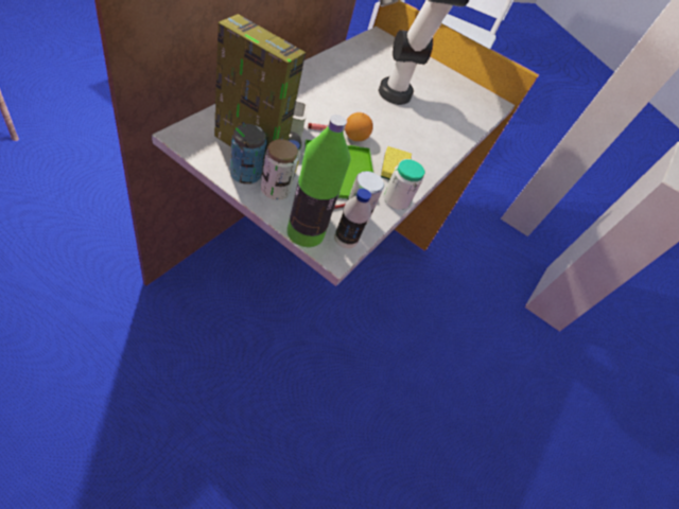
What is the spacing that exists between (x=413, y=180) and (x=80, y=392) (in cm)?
127.5

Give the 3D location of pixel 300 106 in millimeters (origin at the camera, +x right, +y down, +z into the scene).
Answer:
(-105, -399, 1225)

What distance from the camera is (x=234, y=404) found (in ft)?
5.17

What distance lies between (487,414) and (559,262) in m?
0.82

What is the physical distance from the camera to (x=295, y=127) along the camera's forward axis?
1190 mm

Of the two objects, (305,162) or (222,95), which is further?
(222,95)

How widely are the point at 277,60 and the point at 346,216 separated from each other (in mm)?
345

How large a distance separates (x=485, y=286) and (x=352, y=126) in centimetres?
126.3

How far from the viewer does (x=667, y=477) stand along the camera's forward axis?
6.005 feet

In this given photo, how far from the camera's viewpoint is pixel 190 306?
1756mm

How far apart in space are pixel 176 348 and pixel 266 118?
1.00 metres

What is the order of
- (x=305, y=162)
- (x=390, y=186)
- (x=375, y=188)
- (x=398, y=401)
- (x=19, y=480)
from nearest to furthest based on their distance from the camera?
(x=305, y=162)
(x=375, y=188)
(x=390, y=186)
(x=19, y=480)
(x=398, y=401)

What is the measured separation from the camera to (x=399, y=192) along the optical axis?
43.72 inches

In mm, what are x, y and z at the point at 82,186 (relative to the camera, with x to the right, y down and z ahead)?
(-1154, -308, 1977)

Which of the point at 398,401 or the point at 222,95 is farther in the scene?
the point at 398,401

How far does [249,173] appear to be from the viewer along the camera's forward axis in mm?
1054

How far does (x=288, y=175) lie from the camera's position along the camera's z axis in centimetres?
102.0

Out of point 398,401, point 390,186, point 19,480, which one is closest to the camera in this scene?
point 390,186

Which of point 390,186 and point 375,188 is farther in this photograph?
point 390,186

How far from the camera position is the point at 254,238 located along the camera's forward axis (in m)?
2.04

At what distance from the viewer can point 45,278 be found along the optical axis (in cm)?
167.5

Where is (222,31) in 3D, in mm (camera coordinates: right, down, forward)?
(-246, -469, 943)

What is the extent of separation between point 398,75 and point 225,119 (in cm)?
58.4
